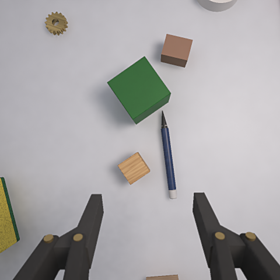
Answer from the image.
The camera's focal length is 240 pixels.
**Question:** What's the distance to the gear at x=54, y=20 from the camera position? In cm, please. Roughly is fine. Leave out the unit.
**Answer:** 32

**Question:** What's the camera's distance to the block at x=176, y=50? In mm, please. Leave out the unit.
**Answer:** 286

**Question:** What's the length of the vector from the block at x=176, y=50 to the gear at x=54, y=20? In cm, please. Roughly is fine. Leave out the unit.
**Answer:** 17

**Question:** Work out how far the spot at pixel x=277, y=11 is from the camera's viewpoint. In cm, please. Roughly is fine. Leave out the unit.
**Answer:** 31

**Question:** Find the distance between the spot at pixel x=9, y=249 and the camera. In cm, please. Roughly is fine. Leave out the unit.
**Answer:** 31

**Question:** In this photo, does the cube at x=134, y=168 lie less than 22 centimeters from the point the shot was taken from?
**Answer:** No

